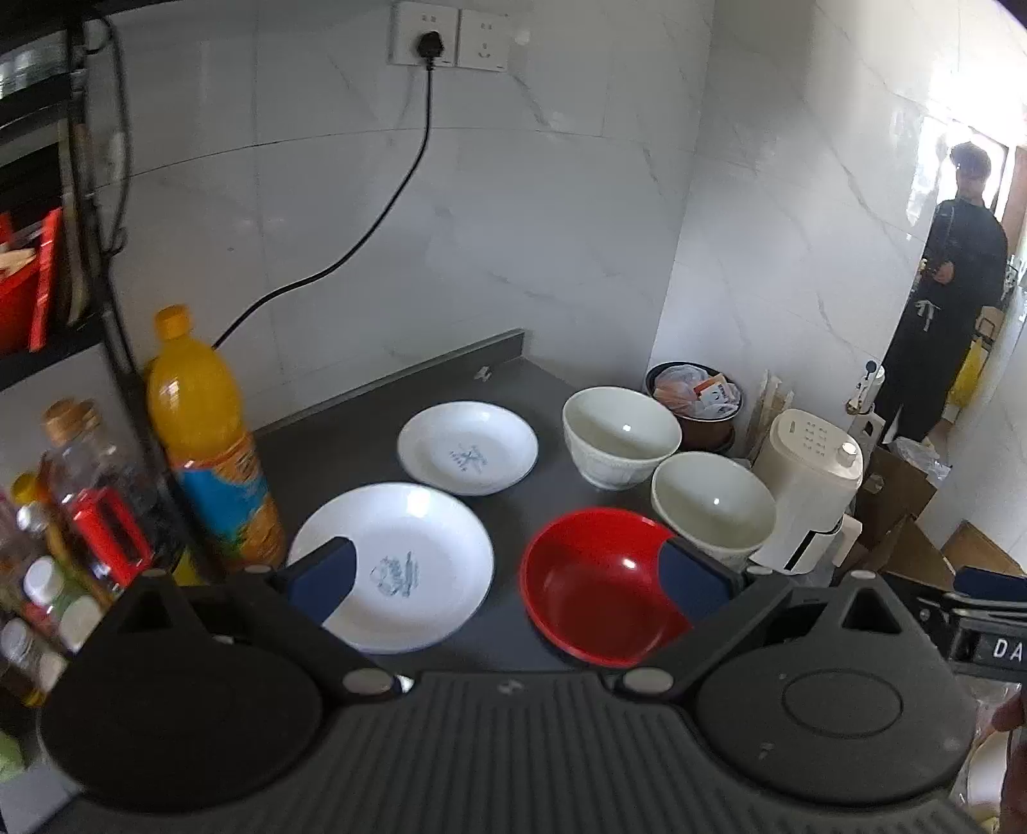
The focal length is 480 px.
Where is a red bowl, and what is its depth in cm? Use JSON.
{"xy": [590, 583], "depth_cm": 45.7}
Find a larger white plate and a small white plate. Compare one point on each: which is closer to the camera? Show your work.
Larger white plate: at (422, 548), depth ≈ 50.0 cm
Small white plate: at (454, 447), depth ≈ 63.8 cm
Comparison: 50.0 < 63.8
Answer: larger white plate
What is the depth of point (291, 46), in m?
0.341
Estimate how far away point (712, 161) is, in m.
0.955
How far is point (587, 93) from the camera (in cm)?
65.9
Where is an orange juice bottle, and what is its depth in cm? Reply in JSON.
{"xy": [194, 401], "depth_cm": 31.6}
